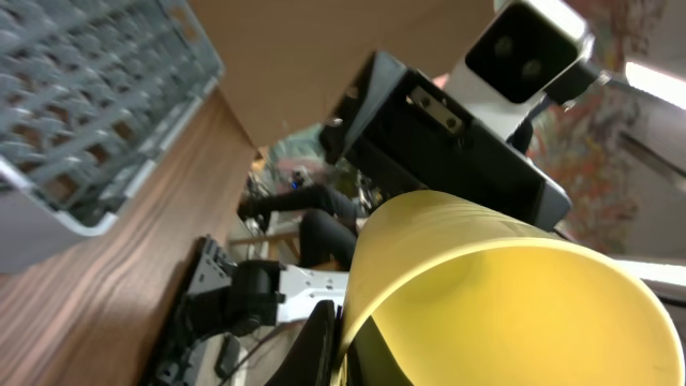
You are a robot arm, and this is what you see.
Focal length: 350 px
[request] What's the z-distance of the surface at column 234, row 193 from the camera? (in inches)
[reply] 30.2 in
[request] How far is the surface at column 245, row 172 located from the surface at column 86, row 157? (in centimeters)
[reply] 43.6 cm
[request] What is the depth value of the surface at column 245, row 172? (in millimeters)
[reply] 854 mm
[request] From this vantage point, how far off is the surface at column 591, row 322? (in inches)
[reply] 3.5 in
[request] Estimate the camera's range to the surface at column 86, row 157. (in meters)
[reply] 0.425 m
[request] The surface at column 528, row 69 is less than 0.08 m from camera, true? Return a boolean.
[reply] false
